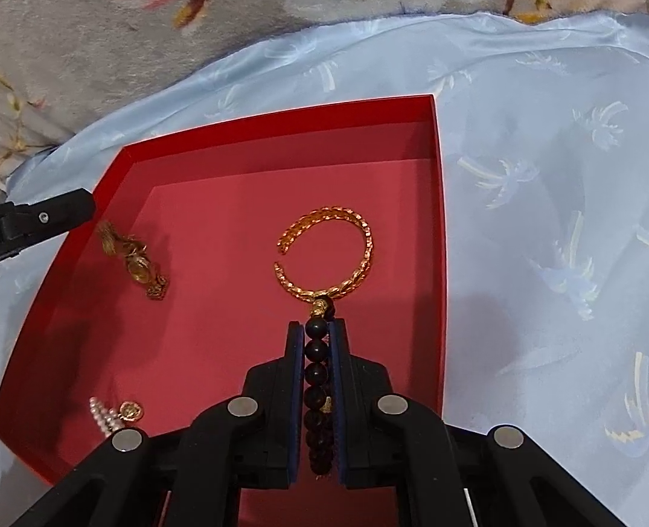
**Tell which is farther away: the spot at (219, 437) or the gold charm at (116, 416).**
the gold charm at (116, 416)

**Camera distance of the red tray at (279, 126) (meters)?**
around 0.230 m

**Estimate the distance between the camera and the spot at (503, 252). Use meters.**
around 0.178 m

